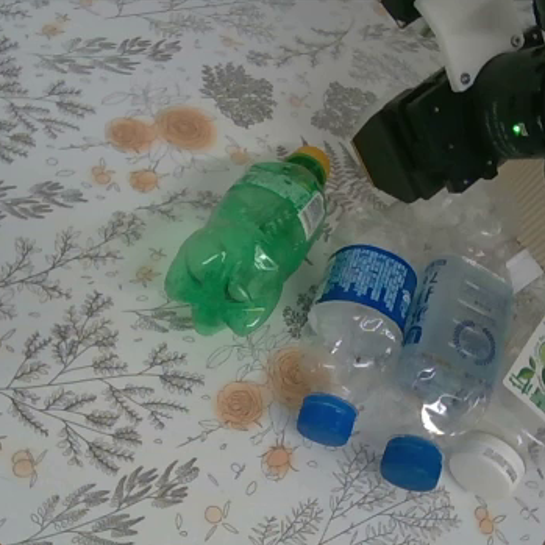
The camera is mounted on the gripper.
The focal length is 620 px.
If the blue label near (x=369, y=277) and the green plastic bottle near (x=230, y=269) traded places in a tray, with the green plastic bottle near (x=230, y=269) moving to where the blue label near (x=369, y=277) is, which way in the image would the green plastic bottle near (x=230, y=269) move, right or left?
[A] right
[B] left
A

In a Ken Burns effect going from the green plastic bottle near (x=230, y=269) to the blue-capped bottle near (x=352, y=344), does the view drift left or right?
[A] left
[B] right
B

